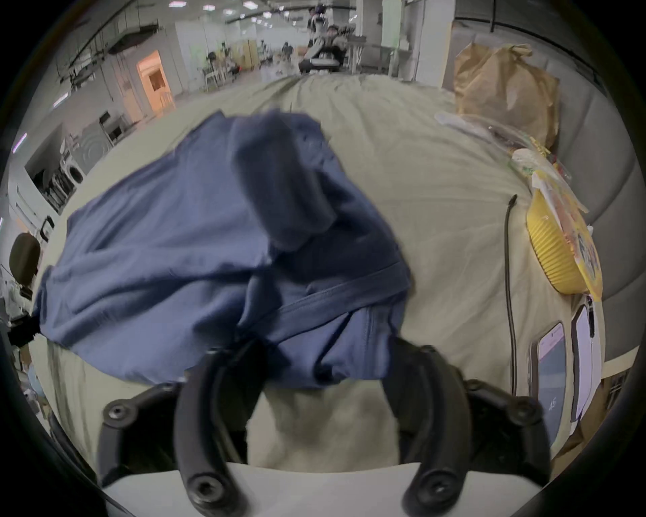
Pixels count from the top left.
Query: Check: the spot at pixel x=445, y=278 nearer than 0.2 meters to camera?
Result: Yes.
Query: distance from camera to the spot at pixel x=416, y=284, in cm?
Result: 11.9
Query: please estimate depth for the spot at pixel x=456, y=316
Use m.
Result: 0.106
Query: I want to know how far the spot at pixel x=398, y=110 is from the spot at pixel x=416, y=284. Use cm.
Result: 33.4
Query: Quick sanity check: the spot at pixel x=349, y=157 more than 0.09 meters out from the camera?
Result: Yes.
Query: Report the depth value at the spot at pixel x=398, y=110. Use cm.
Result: 26.6
